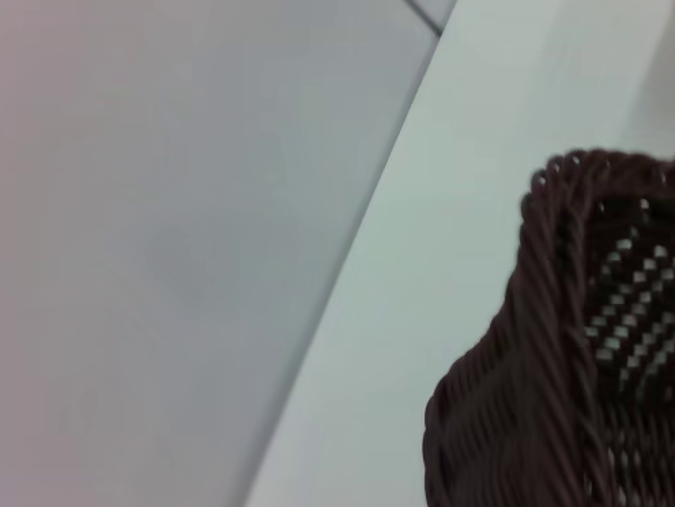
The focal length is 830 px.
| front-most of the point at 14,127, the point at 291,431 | the point at 14,127 |
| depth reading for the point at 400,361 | 49.0 cm |
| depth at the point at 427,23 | 56.2 cm |
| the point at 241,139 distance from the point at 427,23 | 17.8 cm |
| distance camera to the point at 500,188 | 48.2 cm |
